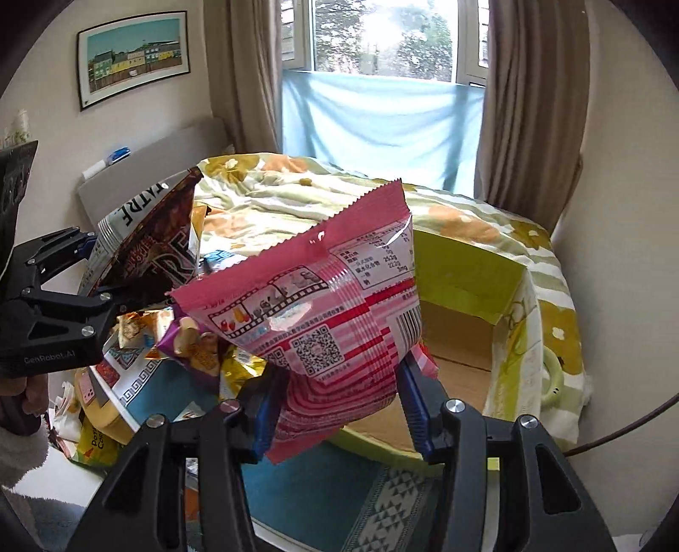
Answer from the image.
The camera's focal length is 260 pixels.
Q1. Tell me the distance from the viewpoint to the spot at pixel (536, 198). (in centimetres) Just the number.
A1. 103.3

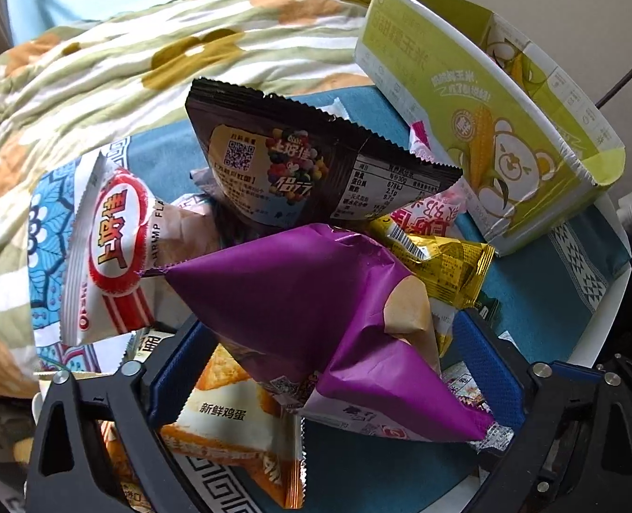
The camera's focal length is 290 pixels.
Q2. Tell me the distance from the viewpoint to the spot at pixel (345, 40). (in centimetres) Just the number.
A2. 62.2

